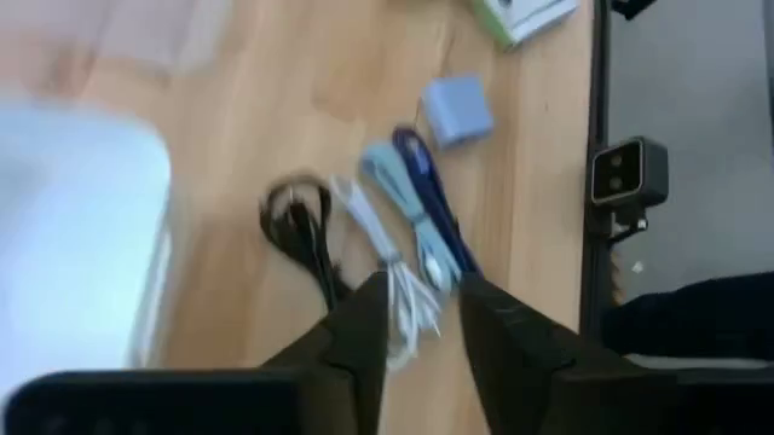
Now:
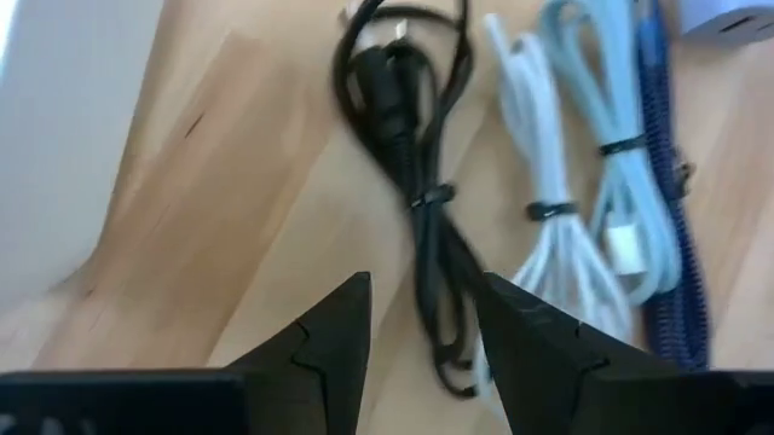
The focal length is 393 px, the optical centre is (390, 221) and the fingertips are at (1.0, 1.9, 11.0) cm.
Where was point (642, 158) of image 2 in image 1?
[430, 223]
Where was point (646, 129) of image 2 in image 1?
[426, 208]
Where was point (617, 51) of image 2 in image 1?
[400, 176]
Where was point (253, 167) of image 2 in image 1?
[233, 284]
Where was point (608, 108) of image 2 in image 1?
[405, 203]
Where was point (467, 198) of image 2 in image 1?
[347, 269]
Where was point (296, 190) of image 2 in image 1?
[258, 291]
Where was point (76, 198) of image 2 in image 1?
[147, 324]
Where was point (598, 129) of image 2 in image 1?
[405, 214]
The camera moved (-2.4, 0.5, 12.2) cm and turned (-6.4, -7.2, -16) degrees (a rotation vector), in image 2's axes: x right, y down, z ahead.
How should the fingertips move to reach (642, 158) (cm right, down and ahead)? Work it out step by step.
Same point in image 1: (430, 223)
Lens distortion: small
Corrected for the turn = (430, 223) rotated by (6.4, 7.2, 16) degrees = (484, 197)
Shift in x = 484 - 642 = -158 px
Pixels from centre = 484 - 390 = 94 px
Depth = (focal length * move right - pixels from centre * move ahead) / shift = (393 * (-2.4) - 94 * 12.2) / (-158) = (-943.2 - 1146.8) / (-158) = -2090 / (-158) = 13.2 cm
Right of the camera = (x - centre x) * depth / focal length = (642 - 390) * 13.2 / 393 = 8.5 cm
Down from the camera = (y - centre y) * depth / focal length = (158 - 221) * 13.2 / 393 = -2.1 cm
From the fingertips = (right, down, depth) - fingertips = (8.5, -2.1, 13.2) - (1.0, 1.9, 11.0) = (7.5, -4.0, 2.2) cm
Is that point where the fingertips would close? no
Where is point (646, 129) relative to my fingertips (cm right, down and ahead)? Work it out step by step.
Same point in image 1: (426, 208)
Lens distortion: small
Corrected for the turn = (426, 208) rotated by (6.4, 7.2, 16) degrees = (485, 181)
Shift in x = 485 - 646 = -161 px
Pixels from centre = 485 - 390 = 95 px
Depth = (focal length * move right - pixels from centre * move ahead) / shift = (393 * (-2.4) - 95 * 12.2) / (-161) = (-943.2 - 1159) / (-161) = -2102.2 / (-161) = 13.1 cm
Right of the camera = (x - centre x) * depth / focal length = (646 - 390) * 13.1 / 393 = 8.5 cm
Down from the camera = (y - centre y) * depth / focal length = (129 - 221) * 13.1 / 393 = -3.1 cm
From the fingertips = (right, down, depth) - fingertips = (8.5, -3.1, 13.1) - (1.0, 1.9, 11.0) = (7.5, -5.0, 2.1) cm
Is that point where the fingertips would close? no
